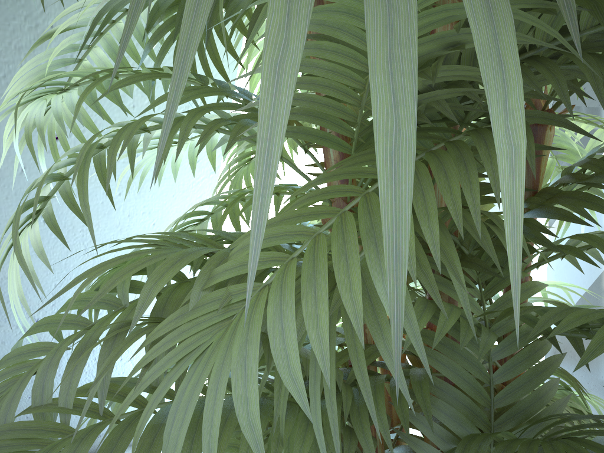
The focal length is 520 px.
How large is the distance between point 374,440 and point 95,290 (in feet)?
0.87

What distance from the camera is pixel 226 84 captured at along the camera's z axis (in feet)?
1.73

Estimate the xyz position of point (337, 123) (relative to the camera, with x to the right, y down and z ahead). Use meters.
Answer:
(0.03, -0.08, 0.41)

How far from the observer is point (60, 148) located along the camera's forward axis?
1.24m

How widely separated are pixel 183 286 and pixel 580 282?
1621 mm

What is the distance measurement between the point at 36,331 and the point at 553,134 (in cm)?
47

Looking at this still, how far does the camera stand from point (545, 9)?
0.28 meters

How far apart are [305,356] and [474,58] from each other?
0.25 m

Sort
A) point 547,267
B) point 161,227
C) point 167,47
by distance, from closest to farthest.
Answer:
point 167,47, point 161,227, point 547,267

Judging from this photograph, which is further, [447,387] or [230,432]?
[447,387]

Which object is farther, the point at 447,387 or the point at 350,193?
the point at 447,387

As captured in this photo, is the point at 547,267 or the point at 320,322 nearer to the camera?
the point at 320,322

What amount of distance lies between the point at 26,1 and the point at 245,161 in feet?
2.13

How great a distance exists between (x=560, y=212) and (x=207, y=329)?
0.29 m

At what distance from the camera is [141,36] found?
667 millimetres

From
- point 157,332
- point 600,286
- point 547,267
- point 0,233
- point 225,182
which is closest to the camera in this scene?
point 157,332

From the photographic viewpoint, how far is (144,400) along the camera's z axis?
0.37m

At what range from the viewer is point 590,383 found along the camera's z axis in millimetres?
1676

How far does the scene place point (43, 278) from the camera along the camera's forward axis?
148 centimetres

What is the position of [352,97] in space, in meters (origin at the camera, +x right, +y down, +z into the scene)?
(0.04, -0.09, 0.37)

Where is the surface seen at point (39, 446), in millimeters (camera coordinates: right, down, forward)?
(-164, 137, 326)

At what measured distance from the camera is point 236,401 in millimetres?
261

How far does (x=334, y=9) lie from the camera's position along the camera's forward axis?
0.27 metres
